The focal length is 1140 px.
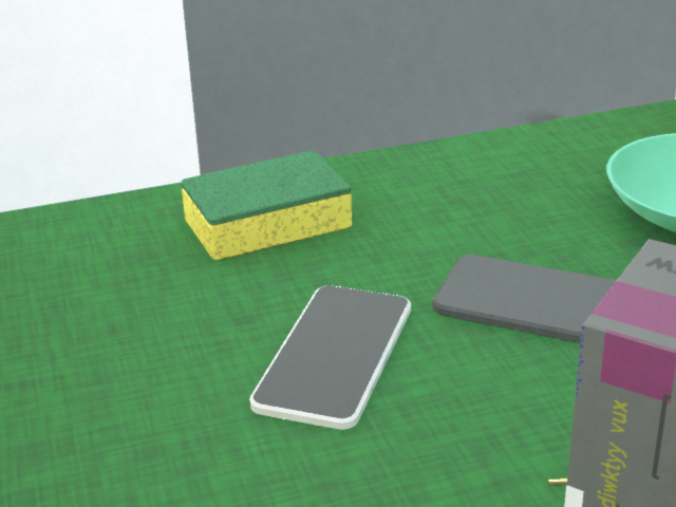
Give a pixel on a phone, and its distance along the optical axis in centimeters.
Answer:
(332, 358), 72.6 centimeters

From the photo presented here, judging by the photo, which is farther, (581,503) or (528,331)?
(528,331)

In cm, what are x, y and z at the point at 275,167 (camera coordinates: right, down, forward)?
(-5.0, -6.8, 90.1)

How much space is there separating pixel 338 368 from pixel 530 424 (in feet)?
0.408

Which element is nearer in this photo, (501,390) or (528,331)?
(501,390)

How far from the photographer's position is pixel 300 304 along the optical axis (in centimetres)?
79.6

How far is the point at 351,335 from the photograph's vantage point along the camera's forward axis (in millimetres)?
748

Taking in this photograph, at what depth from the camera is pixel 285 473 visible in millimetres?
646

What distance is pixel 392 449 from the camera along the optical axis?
66.1cm

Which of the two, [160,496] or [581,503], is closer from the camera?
[581,503]

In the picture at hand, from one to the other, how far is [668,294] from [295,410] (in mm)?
304

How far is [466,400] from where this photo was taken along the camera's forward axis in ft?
2.291

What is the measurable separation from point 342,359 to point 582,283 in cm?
18.7

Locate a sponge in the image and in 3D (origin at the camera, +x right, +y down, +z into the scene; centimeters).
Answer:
[266, 204], at (-5.3, -3.7, 84.8)

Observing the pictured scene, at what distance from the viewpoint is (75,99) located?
7.937 feet

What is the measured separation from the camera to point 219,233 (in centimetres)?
83.9

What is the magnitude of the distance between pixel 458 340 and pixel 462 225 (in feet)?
0.510

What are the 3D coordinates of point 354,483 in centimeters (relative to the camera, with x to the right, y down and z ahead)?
(0.9, 12.9, 63.7)

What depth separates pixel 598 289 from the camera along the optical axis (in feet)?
2.579
